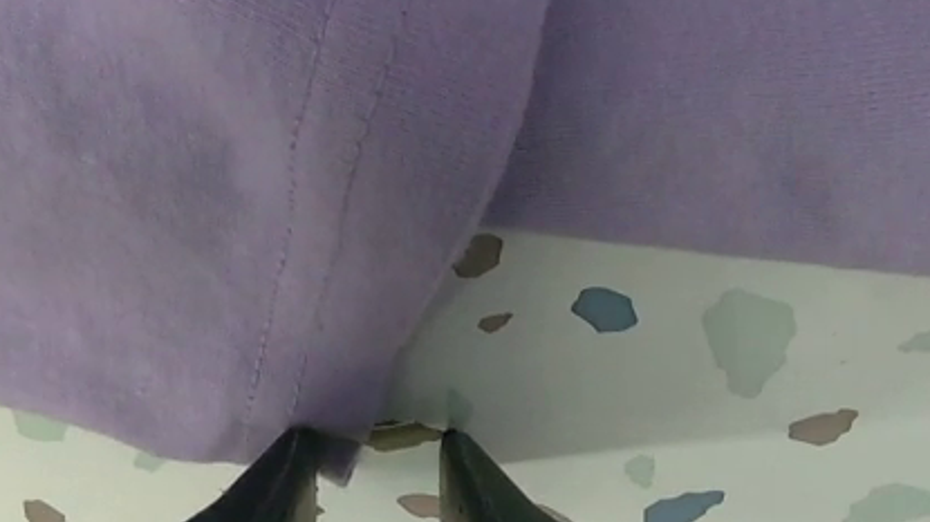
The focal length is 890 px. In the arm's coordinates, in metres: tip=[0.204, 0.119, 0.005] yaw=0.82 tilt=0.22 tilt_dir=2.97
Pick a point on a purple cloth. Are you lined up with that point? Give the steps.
Purple cloth: pixel (93, 110)
Where the gripper would land: (376, 446)
Error right in the image ≈ -0.033 m
Error up in the image ≈ 0.062 m
Image right, in the arm's axes = (cos(yaw), sin(yaw)) = (cos(0.82), sin(0.82)) = (0.682, 0.731)
Image up, in the arm's axes = (-sin(yaw), cos(yaw)) = (-0.731, 0.682)
Move = error right · image right + error up · image up = -0.033 · (0.682, 0.731) + 0.062 · (-0.731, 0.682) = (-0.068, 0.018) m
New position = tip + move = (0.204, 0.119) + (-0.068, 0.018) = (0.136, 0.137) m
Length of the move = √((-0.068)² + 0.018²) = 0.070 m
Lined up (within 0.02 m)? 0.070 ≥ 0.02, so no
